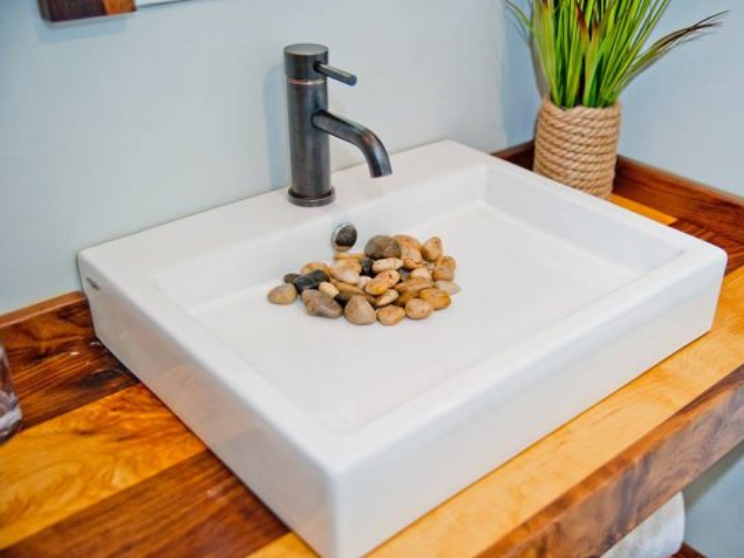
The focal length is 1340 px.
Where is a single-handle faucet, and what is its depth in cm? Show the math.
Location: (320, 126)
Edge pixels: (305, 44), (332, 199)
Apparent size = √((332 - 305)² + (199 - 44)²) = 157 px
Actual size ≈ 16.1 cm
Distance from the camera = focal length × actual size / apparent size = 1340 × 16.1 / 157 = 137.4 cm
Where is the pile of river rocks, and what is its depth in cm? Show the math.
Location: (375, 283)
Edge pixels: (268, 296), (455, 272)
Apparent size = √((455 - 268)² + (296 - 272)²) = 189 px
Actual size ≈ 19.2 cm
Distance from the camera = focal length × actual size / apparent size = 1340 × 19.2 / 189 = 136.1 cm
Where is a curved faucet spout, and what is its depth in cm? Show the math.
Location: (356, 139)
Edge pixels: (316, 111), (390, 166)
Apparent size = √((390 - 316)² + (166 - 111)²) = 92 px
Actual size ≈ 9.1 cm
Distance from the camera = focal length × actual size / apparent size = 1340 × 9.1 / 92 = 132.5 cm
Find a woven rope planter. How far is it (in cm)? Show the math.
Location: (578, 146)
Edge pixels: (544, 99), (610, 192)
Apparent size = √((610 - 544)² + (192 - 99)²) = 114 px
Actual size ≈ 13.5 cm
Distance from the camera = focal length × actual size / apparent size = 1340 × 13.5 / 114 = 158.7 cm
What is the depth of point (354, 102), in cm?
150.2
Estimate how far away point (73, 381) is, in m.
1.326
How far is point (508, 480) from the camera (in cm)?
121.5
